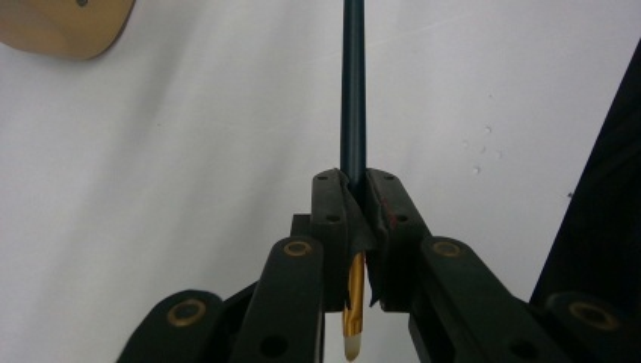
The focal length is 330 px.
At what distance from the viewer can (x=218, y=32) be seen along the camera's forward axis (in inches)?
6.72

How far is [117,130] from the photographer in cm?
17.0

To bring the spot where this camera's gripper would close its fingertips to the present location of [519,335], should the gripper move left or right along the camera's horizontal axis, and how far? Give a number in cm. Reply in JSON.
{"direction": "right", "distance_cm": 2.1}

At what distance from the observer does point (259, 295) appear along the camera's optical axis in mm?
59

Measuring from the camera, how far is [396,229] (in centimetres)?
7.7

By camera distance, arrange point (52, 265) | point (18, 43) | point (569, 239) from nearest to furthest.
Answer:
point (18, 43)
point (52, 265)
point (569, 239)

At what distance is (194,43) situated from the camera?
170mm

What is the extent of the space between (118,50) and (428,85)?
163 millimetres

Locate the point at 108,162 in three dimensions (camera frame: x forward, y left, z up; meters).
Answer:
(0.170, 0.111, 0.010)

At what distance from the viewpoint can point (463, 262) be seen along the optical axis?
6.9 cm

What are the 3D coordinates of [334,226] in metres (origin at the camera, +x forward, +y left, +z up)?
(0.078, -0.003, -0.010)

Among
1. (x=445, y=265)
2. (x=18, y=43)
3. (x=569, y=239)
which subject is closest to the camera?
(x=445, y=265)

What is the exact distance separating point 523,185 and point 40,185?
0.256m

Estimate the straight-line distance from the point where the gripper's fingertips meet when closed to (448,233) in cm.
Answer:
8.7

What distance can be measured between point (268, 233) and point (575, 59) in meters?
0.190

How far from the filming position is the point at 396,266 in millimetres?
79

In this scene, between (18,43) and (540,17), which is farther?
(540,17)

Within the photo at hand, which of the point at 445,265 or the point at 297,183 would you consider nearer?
the point at 445,265

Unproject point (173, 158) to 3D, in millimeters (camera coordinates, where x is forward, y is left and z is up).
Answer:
(171, 77, 12)

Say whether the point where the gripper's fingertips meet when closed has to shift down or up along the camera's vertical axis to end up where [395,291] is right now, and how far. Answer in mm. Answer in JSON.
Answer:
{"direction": "down", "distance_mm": 19}

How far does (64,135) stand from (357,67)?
0.517 ft

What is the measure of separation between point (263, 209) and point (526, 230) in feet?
0.465

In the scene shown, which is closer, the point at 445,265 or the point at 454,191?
the point at 445,265

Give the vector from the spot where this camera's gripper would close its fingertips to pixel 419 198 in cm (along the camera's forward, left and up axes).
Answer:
(6.1, -4.3, -0.2)

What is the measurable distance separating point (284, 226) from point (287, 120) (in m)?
0.055

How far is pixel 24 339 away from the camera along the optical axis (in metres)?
0.169

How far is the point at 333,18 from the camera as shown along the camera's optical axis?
6.78 inches
